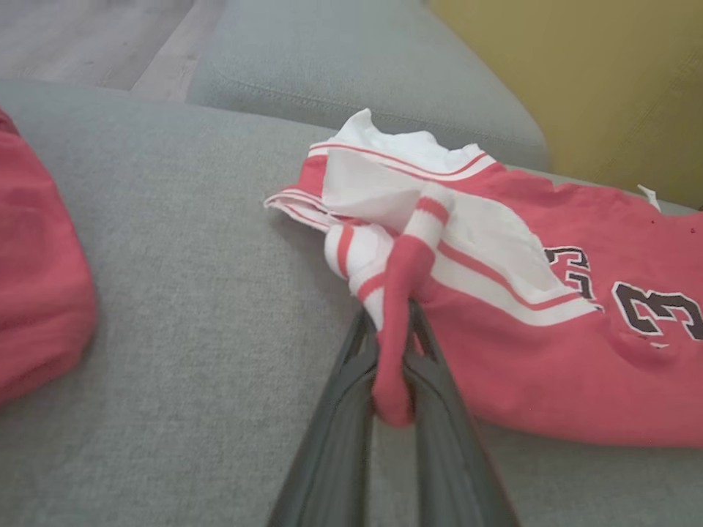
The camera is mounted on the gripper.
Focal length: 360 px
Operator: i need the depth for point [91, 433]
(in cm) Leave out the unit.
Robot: 12
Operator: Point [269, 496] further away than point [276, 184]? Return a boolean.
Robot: False
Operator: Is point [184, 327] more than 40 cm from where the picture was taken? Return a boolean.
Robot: False
